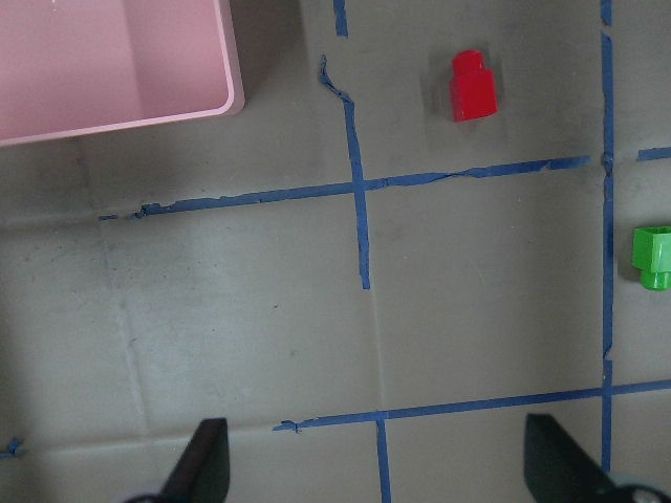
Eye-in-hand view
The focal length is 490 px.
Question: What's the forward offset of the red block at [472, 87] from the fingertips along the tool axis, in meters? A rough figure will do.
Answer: 0.28 m

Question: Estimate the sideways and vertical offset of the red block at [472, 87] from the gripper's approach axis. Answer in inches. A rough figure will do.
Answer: right by 4 in, up by 7 in

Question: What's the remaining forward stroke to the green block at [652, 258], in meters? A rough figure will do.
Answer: 0.29 m

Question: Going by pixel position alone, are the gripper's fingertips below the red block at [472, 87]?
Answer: yes

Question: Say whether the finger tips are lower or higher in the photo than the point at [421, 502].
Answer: higher

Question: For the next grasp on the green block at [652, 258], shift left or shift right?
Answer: right

